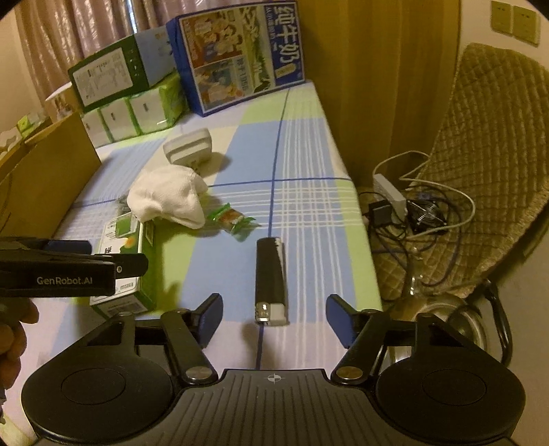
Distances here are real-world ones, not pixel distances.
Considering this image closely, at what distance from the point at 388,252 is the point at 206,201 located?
49.0 centimetres

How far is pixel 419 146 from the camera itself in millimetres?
732

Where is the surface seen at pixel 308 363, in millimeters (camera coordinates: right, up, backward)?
(25, -88, -165)

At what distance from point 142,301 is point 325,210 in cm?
19.7

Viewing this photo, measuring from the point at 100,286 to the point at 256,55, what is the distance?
529mm

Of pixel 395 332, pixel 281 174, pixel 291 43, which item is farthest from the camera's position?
pixel 291 43

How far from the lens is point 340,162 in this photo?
1.051 feet

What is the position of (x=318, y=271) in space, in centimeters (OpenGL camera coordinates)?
(3.8, -2.9, -21.6)

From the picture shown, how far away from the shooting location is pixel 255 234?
0.830 feet

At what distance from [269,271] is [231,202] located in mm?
113

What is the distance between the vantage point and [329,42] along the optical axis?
508 millimetres

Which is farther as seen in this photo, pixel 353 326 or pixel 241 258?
pixel 241 258

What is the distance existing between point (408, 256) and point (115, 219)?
2.023 ft

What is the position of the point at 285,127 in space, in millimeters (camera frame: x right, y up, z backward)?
(20, 182, -397)

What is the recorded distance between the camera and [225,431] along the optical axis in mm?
39

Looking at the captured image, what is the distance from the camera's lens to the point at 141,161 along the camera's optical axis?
39.9 cm

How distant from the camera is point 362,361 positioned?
6.2 centimetres

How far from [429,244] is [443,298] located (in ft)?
1.084

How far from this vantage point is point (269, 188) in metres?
0.298

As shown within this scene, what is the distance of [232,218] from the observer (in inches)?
9.96

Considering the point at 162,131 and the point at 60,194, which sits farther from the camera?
the point at 162,131

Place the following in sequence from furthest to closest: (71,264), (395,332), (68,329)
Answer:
(68,329) > (71,264) > (395,332)
